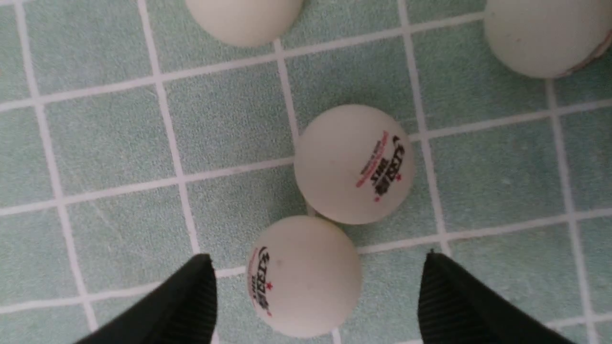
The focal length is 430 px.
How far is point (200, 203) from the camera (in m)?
0.170
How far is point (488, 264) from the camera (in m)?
0.164
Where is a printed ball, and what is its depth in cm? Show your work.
Location: (303, 277)
Opposite edges: (247, 277), (361, 277)
Size in the image = 361 - 247 = 114 px
Real size ≈ 3.7 cm
Depth = focal length × real size / size in the image = 430 × 3.7 / 114 = 14.0 cm
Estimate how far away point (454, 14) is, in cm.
15.9
